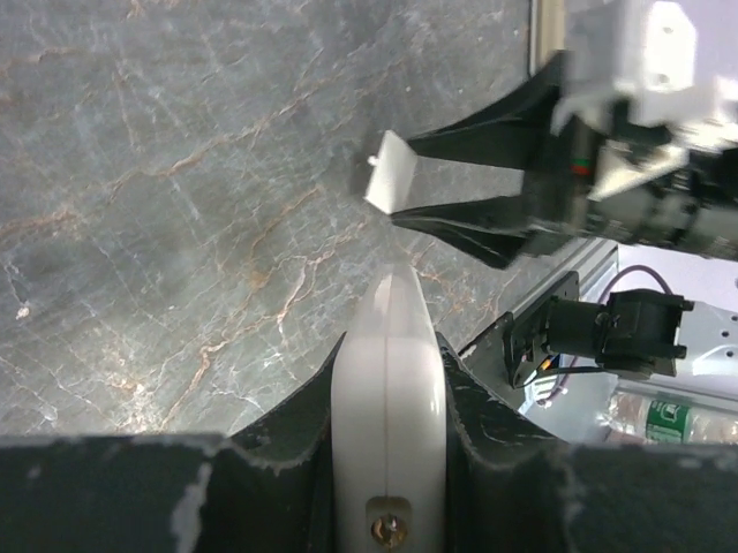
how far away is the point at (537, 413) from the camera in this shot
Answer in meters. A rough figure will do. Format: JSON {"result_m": 0.58}
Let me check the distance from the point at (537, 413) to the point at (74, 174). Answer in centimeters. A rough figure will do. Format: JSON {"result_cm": 53}
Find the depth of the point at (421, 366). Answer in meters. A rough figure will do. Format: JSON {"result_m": 0.08}
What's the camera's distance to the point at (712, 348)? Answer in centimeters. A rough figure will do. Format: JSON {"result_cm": 43}
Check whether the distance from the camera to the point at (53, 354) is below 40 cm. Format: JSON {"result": true}
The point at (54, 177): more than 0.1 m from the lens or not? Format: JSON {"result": true}
